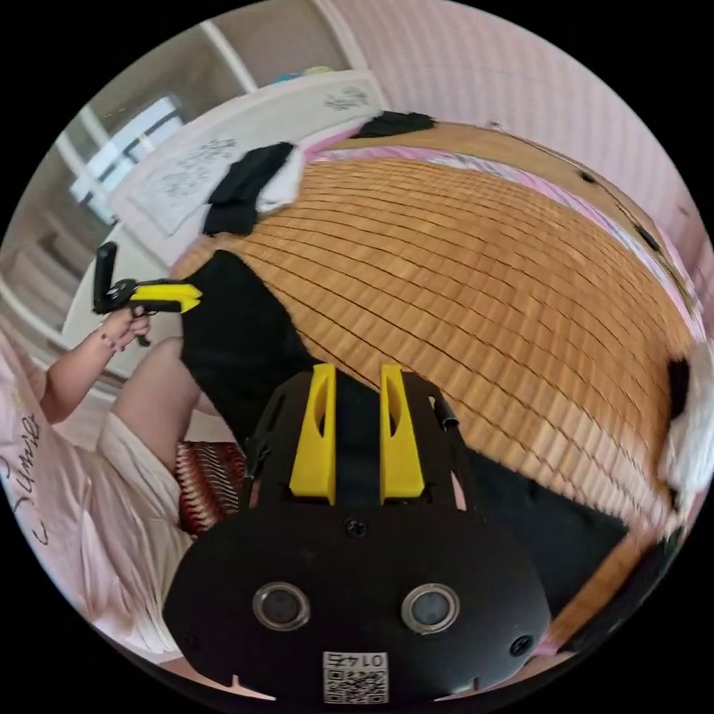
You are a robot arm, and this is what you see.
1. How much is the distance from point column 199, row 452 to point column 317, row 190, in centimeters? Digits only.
81.8
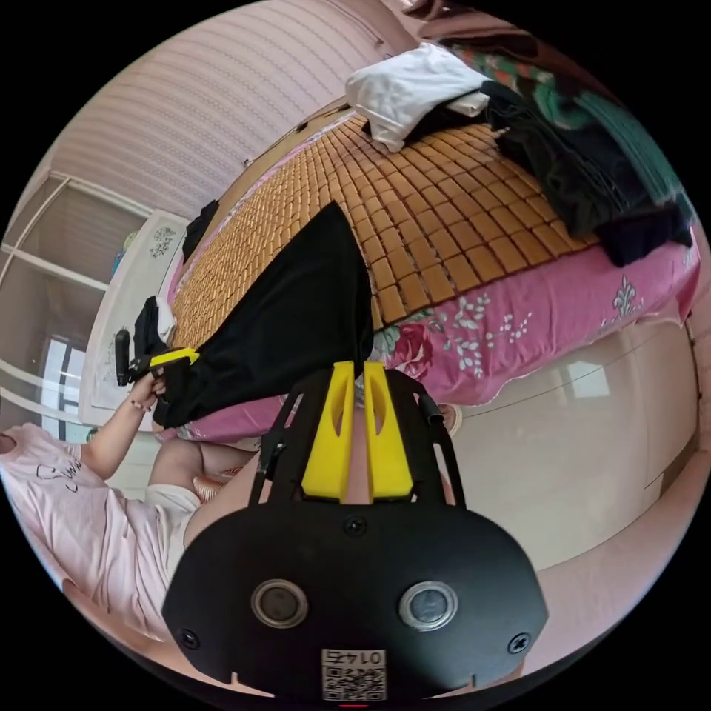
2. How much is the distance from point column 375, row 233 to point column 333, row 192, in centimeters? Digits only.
19.1
